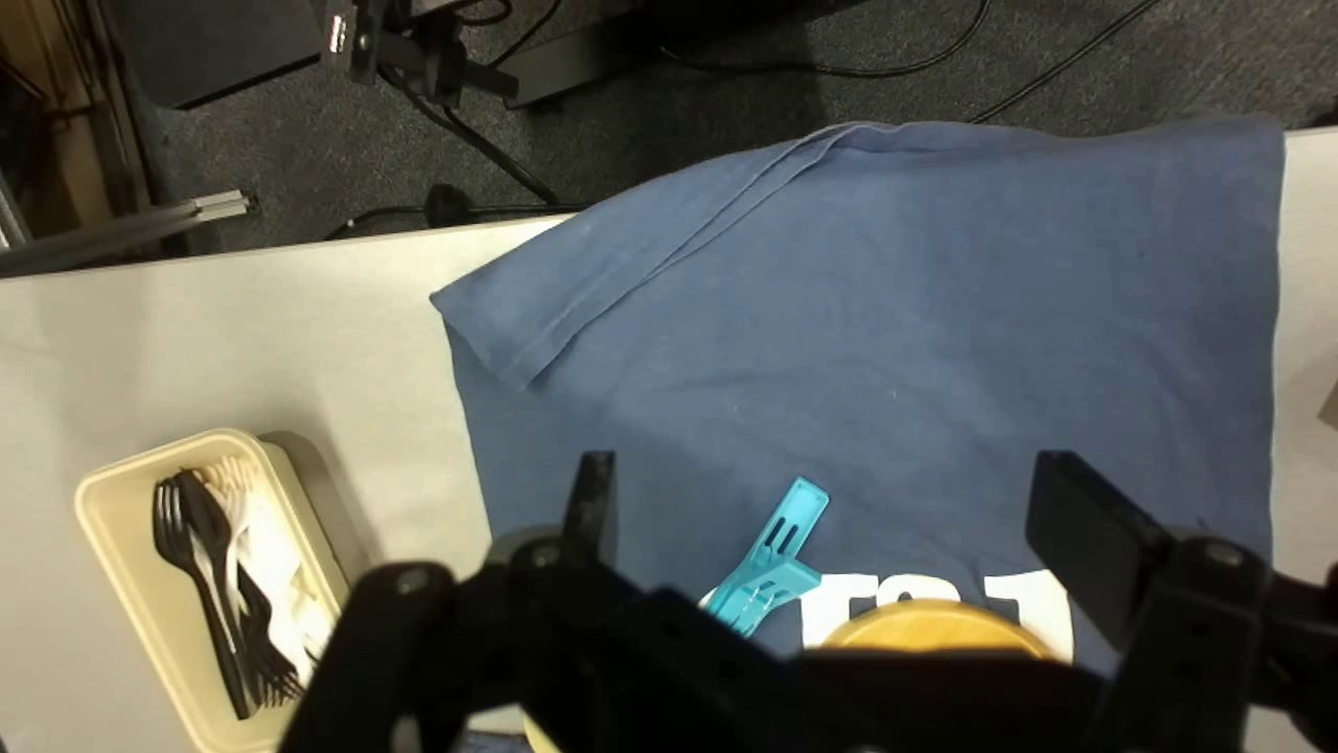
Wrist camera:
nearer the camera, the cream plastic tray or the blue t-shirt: blue t-shirt
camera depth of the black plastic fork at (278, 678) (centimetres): 55
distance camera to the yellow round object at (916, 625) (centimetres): 45
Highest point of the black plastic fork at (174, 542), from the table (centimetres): 2
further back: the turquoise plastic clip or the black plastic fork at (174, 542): black plastic fork
